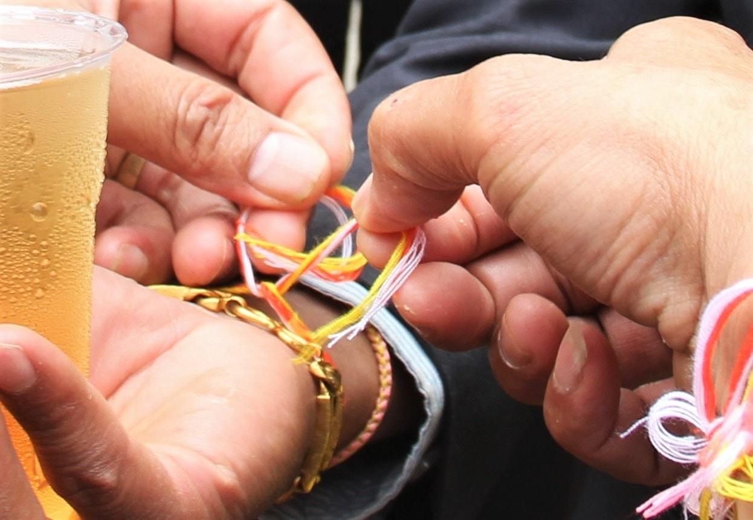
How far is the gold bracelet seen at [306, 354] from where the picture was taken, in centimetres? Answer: The camera is 33.2 centimetres from the gold bracelet seen at [306, 354].
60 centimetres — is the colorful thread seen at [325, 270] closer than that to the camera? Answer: yes
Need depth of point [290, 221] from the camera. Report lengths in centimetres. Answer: Its depth is about 36.7 centimetres.
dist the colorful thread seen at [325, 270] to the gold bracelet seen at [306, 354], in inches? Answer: About 1.2 inches.
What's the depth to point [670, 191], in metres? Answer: Approximately 0.257 metres.
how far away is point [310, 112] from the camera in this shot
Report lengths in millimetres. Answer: 392 millimetres from the camera.
